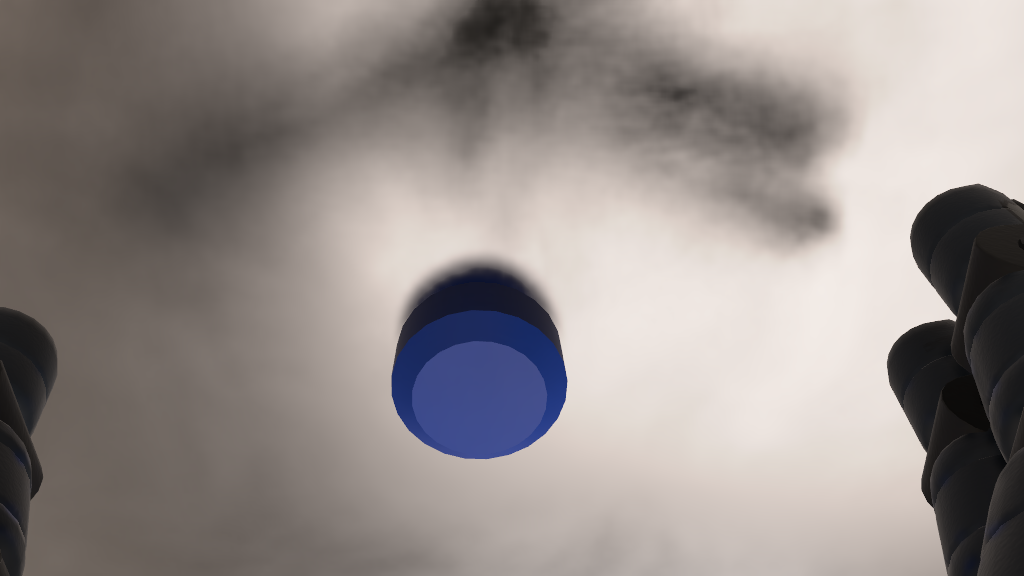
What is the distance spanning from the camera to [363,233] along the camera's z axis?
154 mm

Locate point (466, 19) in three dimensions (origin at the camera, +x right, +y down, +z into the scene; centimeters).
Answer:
(-0.8, -4.6, 13.8)

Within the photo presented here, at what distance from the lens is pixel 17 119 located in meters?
0.142

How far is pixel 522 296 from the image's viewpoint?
159mm

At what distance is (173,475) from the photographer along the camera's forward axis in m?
0.177

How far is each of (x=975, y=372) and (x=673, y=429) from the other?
0.292 ft

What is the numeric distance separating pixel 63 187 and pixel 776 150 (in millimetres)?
131

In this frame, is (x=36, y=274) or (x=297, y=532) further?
(x=297, y=532)

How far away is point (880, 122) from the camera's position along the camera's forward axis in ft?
0.488

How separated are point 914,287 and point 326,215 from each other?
0.118 meters

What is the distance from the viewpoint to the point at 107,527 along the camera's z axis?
183 millimetres

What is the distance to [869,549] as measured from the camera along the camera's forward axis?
7.67 inches

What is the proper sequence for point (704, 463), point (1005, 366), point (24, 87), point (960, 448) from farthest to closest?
1. point (704, 463)
2. point (24, 87)
3. point (960, 448)
4. point (1005, 366)

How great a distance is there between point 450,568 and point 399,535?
0.61 inches

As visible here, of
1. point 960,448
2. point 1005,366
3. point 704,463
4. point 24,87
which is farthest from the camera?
point 704,463

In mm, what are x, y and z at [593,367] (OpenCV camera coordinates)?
(17, 17, 169)

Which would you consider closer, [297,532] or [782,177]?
[782,177]

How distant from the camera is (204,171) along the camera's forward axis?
0.148m

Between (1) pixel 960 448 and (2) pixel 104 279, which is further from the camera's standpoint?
(2) pixel 104 279

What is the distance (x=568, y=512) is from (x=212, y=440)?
80mm

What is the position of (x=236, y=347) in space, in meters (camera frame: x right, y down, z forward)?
(-0.056, 0.012, 0.164)

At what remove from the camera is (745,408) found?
175 millimetres

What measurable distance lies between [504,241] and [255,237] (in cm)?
4.7
